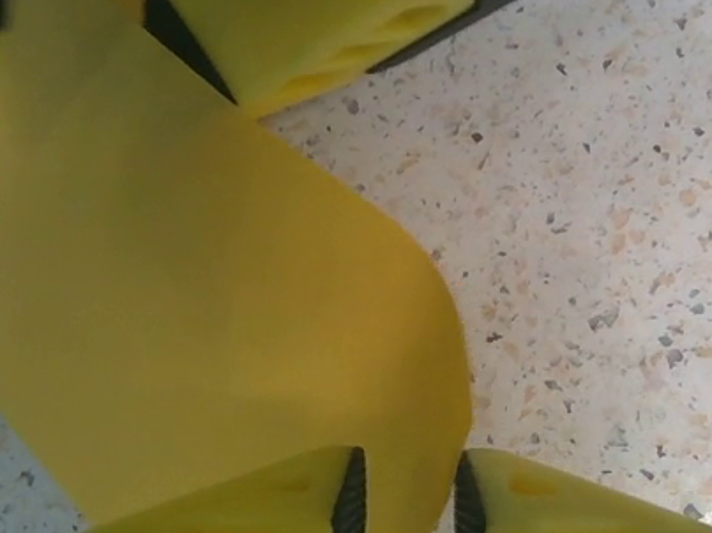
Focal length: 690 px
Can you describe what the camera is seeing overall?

A large, smooth yellow object with a rounded edge fills much of the left and centre, over a pale surface with grey and tan speckles. Two yellow gripper fingers with dark ridged tips reach in from the bottom edge. Another yellow part with dark edges is visible at the top.

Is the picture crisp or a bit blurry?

A bit blurry

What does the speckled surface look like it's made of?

It looks like terrazzo or a similar speckled stone.

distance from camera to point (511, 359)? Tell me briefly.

13.6 cm, roughly.

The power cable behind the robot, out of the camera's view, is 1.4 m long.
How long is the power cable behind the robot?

1.4 m

